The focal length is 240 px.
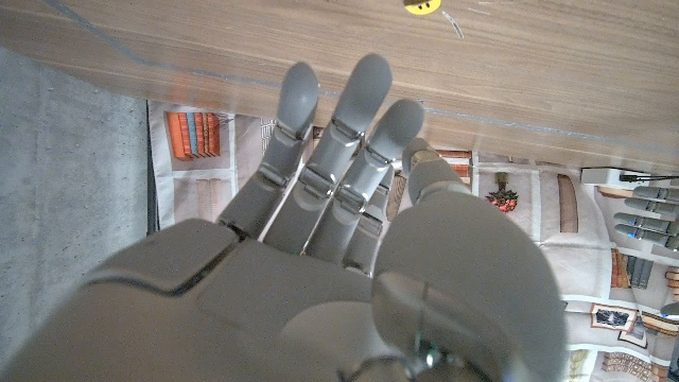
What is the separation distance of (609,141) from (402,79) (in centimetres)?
44.4

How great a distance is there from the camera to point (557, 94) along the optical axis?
11.13 inches

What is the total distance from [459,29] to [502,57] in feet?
0.209

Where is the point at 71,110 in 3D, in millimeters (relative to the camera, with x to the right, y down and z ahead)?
(-534, -160, 463)

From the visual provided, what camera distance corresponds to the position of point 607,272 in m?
0.715

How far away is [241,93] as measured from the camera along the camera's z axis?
16.89 inches

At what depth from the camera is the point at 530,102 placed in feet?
1.027

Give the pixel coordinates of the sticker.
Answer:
[421, 7]

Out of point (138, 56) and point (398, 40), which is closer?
point (398, 40)

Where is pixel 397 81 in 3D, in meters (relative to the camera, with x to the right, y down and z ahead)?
(0.069, -0.140, 0.301)

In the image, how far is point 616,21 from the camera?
166 millimetres

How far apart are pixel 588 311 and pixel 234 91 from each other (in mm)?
1103

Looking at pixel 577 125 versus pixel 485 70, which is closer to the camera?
pixel 485 70

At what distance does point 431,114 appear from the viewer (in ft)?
1.346

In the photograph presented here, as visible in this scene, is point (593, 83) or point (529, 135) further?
point (529, 135)

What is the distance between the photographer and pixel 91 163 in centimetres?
51.4

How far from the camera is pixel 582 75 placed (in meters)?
0.237

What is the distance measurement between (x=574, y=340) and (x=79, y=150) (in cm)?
136.7
